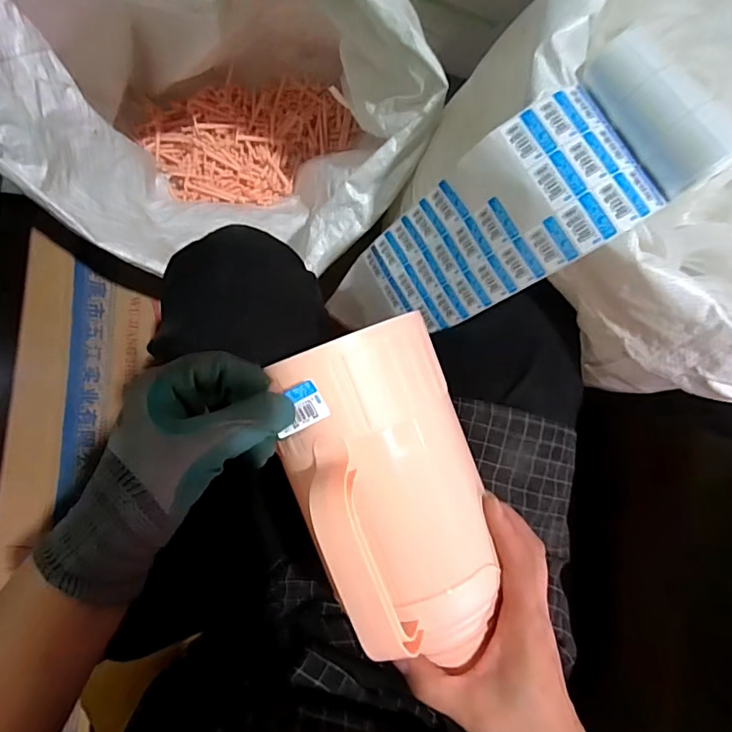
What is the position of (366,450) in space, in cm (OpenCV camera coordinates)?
(-0.1, 5.5, 32.2)

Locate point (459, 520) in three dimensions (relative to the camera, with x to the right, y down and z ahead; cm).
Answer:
(6.0, 10.3, 33.8)

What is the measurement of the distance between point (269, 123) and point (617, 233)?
2.787ft

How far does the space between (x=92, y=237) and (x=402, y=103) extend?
0.44m

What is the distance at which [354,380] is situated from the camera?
0.30 m

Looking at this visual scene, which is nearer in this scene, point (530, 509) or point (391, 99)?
point (530, 509)

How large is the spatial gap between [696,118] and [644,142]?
3.2 centimetres

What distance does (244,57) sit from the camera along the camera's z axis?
99.2 cm

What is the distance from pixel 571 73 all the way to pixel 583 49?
0.76 inches

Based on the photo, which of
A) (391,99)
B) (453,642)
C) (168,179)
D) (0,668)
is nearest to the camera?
(0,668)

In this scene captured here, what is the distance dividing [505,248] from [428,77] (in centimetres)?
31.0

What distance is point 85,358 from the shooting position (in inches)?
33.01

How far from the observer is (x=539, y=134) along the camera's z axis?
361mm

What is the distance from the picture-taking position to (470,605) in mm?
330

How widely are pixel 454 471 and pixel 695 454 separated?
0.61 metres

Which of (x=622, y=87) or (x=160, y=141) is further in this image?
(x=160, y=141)

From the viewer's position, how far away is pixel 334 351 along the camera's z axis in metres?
0.30

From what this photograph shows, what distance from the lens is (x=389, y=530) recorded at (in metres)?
0.32

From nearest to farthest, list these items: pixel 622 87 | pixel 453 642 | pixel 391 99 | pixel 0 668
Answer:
1. pixel 0 668
2. pixel 453 642
3. pixel 622 87
4. pixel 391 99

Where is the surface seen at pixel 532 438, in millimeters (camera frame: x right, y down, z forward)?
(139, 62, 438)

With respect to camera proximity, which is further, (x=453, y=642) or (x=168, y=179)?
(x=168, y=179)

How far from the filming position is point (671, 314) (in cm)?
36.0

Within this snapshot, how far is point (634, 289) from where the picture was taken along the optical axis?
366 mm
